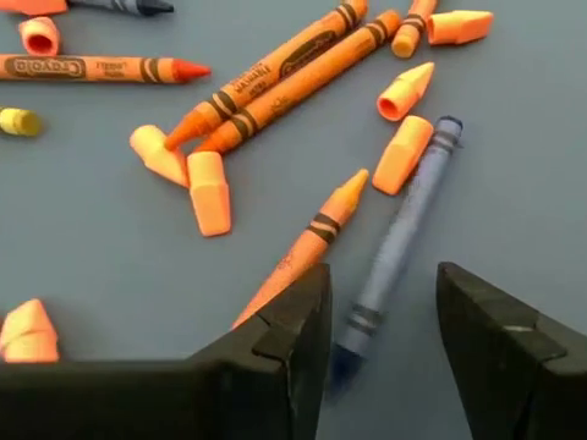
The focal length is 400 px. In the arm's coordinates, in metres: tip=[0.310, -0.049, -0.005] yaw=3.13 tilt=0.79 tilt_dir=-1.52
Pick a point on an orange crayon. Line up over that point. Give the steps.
Orange crayon: at (314, 238)
Spot straight below the gripper: (385, 289)
Error right in the image ~ -0.020 m
Error up in the image ~ 0.013 m
Image right, in the arm's axes = (cos(yaw), sin(yaw)) = (cos(3.13), sin(3.13)) = (-1.000, 0.012)
Image up, in the arm's axes = (-sin(yaw), cos(yaw)) = (-0.012, -1.000)
Move = error right * image right + error up * image up = -0.020 * (-1.000, 0.012) + 0.013 * (-0.012, -1.000) = (0.020, -0.013) m
Target = tip + move = (0.310, -0.049) + (0.020, -0.013) = (0.330, -0.062) m
Length of the move = sqrt(0.020**2 + (-0.013)**2) = 0.024 m
Already lined up (within 0.02 m)? 0.024 >= 0.02, so no
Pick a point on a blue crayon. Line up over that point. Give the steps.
Blue crayon: at (401, 238)
Spot straight below the gripper: (385, 289)
Error right in the image ~ 0.005 m
Error up in the image ~ 0.014 m
Image right, in the arm's axes = (cos(yaw), sin(yaw)) = (cos(3.13), sin(3.13)) = (-1.000, 0.012)
Image up, in the arm's axes = (-sin(yaw), cos(yaw)) = (-0.012, -1.000)
Move = error right * image right + error up * image up = 0.005 * (-1.000, 0.012) + 0.014 * (-0.012, -1.000) = (-0.005, -0.014) m
Target = tip + move = (0.310, -0.049) + (-0.005, -0.014) = (0.305, -0.063) m
Length of the move = sqrt((-0.005)**2 + (-0.014)**2) = 0.015 m
Already lined up (within 0.02 m)? 0.015 < 0.02, so yes
